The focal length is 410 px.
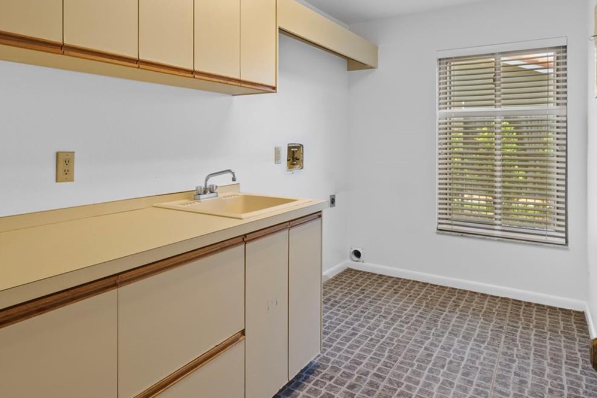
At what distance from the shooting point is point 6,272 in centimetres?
110

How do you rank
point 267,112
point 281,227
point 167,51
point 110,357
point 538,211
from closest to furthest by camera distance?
point 110,357, point 167,51, point 281,227, point 267,112, point 538,211

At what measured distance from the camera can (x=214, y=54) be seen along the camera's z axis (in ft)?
6.64

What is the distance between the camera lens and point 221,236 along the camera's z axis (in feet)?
5.57

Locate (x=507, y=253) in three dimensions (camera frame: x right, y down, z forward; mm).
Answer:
(1787, 442, 3819)

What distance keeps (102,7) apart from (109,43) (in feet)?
0.46

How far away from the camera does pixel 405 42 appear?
400 centimetres

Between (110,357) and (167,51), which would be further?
(167,51)

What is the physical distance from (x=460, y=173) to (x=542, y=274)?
104 centimetres

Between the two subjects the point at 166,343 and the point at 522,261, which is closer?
the point at 166,343

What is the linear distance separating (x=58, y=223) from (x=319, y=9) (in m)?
3.06

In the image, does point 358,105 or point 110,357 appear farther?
point 358,105

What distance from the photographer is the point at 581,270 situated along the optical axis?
3592mm

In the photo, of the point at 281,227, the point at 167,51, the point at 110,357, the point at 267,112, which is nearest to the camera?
the point at 110,357

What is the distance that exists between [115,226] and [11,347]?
0.73 meters

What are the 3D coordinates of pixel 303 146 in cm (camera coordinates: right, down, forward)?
(3, -47, 356)

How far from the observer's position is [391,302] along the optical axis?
363 cm

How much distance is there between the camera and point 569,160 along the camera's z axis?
351 centimetres

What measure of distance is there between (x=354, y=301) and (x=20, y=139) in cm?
280

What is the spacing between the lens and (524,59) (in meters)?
3.62

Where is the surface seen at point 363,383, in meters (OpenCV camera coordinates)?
(0.34, 1.00, 2.44)

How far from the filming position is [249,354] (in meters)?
1.96

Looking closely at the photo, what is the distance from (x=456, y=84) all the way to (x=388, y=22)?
922 millimetres
